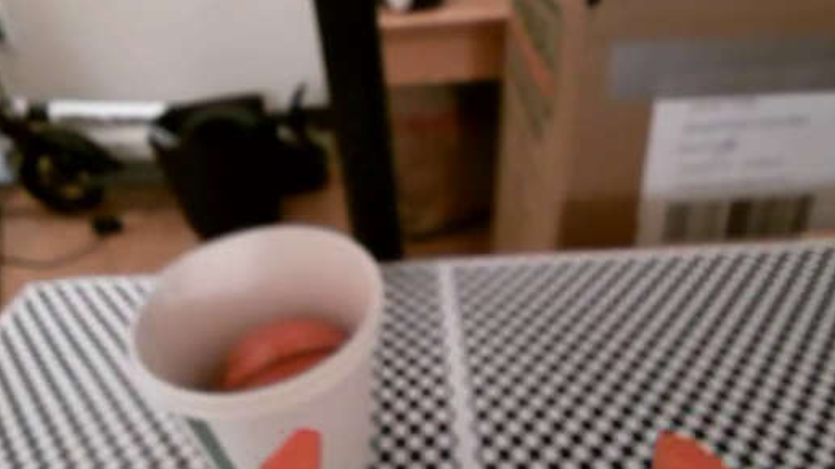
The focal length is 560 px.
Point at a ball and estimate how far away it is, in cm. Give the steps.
Pixel: (276, 354)
Edges: (217, 381), (333, 322)
Apparent size = √((333 − 217)² + (381 − 322)²) = 130 px
True size ≈ 5.4 cm
Depth = focal length × true size ÷ apparent size = 560 × 5.4 ÷ 130 = 23.3 cm
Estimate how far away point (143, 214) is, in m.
1.35
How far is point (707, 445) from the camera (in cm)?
23.7
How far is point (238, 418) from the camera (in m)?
0.17
